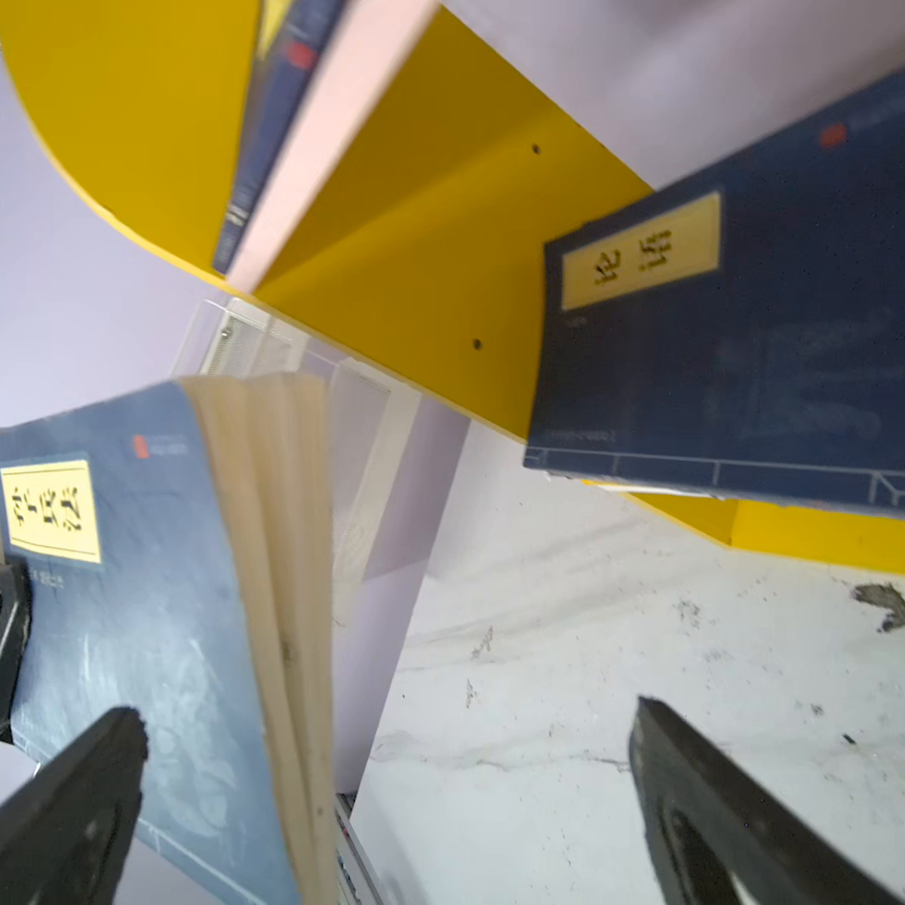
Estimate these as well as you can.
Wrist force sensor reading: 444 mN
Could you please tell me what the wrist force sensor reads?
The wrist force sensor reads 444 mN.
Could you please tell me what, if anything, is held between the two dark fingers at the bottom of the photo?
Nothing, the fingers are apart
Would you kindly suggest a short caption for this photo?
Blue books and a yellow rack
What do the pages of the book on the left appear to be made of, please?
The pages appear to be made of paper.
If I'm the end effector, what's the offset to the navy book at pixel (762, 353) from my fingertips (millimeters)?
Right by 149 mm; up by 27 mm; forward by 124 mm
